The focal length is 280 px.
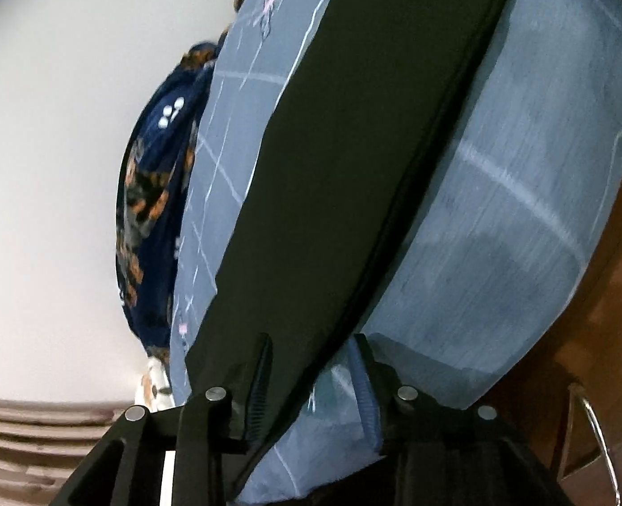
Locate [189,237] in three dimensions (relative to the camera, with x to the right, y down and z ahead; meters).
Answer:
(-0.213, -0.030, 0.453)

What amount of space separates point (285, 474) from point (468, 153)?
0.863 feet

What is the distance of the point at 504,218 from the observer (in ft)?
0.26

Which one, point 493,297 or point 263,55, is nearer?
point 493,297

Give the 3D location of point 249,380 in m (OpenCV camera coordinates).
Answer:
(-0.021, 0.042, 0.084)

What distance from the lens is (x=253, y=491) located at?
24.7 cm

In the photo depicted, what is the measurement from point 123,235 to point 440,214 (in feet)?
2.33

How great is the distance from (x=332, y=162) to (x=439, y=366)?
0.366ft

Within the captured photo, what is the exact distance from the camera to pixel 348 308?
0.13m

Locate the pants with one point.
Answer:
(353, 167)

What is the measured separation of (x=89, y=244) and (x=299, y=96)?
0.75 m

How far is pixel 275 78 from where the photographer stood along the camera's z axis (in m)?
0.22

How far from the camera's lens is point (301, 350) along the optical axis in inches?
6.08

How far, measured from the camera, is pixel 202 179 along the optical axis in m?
0.40

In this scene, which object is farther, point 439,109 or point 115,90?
point 115,90

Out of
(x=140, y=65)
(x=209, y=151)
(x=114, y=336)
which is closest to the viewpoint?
(x=209, y=151)

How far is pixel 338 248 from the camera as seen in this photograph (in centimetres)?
13.5

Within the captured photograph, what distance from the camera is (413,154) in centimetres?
10.0
